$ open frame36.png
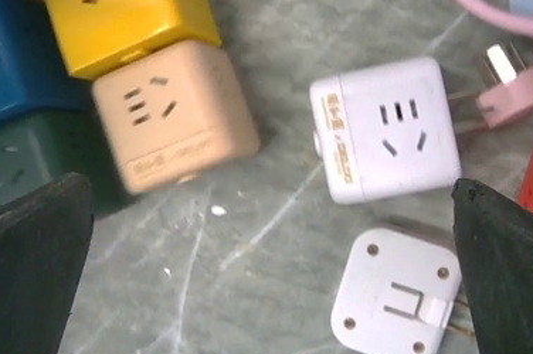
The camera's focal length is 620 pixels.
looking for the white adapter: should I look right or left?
Right.
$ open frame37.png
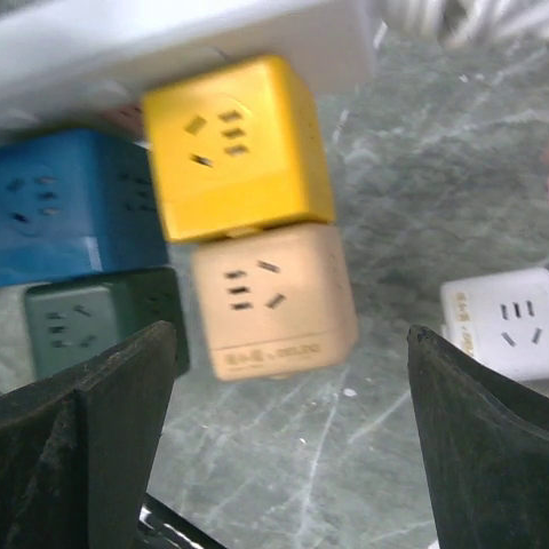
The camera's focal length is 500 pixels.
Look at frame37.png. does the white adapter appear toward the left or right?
Right.
